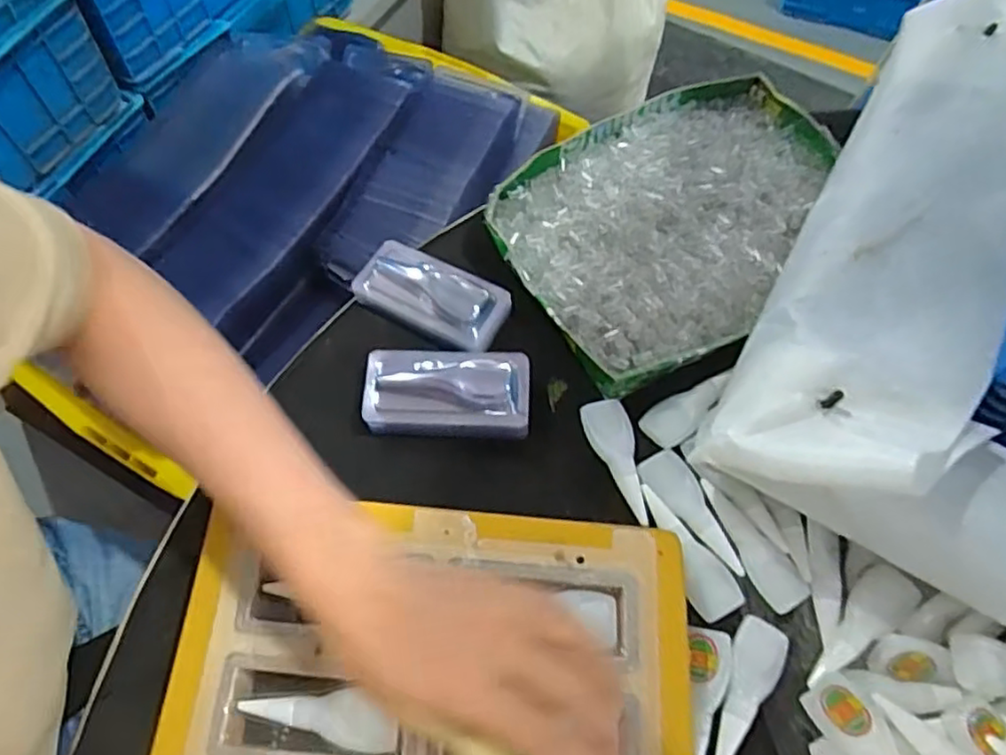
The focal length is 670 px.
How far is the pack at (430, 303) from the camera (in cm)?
48.8
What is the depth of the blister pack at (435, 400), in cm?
45.3
